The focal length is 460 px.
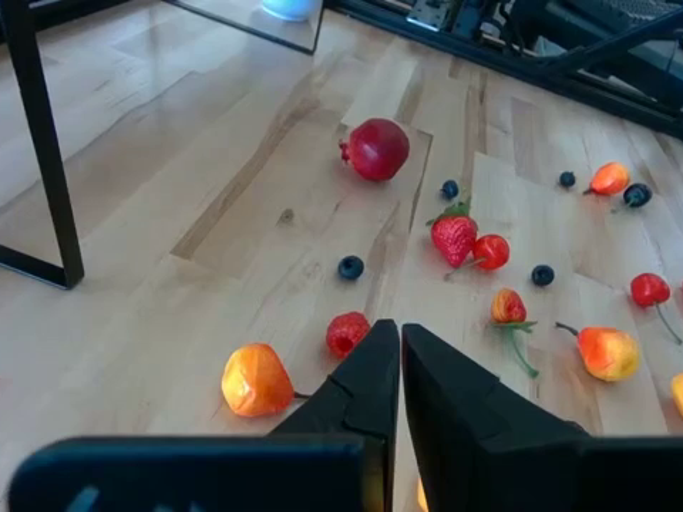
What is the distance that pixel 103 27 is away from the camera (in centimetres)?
46.0

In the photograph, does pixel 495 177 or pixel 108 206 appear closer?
pixel 108 206

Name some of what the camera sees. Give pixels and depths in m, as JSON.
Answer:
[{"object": "dark red round fruit", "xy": [377, 150], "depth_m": 0.361}]

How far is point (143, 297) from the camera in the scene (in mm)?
253

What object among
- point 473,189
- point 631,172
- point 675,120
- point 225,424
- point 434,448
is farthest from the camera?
point 675,120

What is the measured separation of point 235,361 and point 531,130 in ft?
1.51

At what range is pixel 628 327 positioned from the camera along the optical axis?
33.2 centimetres

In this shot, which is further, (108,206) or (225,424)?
(108,206)

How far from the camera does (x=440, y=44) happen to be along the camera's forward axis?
68.2 cm

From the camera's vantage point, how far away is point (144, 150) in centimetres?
34.2

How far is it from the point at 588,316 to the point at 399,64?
14.90 inches

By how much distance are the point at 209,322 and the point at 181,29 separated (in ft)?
1.26

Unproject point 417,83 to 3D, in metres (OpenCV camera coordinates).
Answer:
(0.090, -0.203, 0.539)

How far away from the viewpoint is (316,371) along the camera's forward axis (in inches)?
9.67

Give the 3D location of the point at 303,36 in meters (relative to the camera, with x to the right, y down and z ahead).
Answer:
(-0.047, -0.278, 0.585)

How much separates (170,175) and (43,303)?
0.417 ft

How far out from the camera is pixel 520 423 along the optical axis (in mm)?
60

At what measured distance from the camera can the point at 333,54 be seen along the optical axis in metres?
0.54
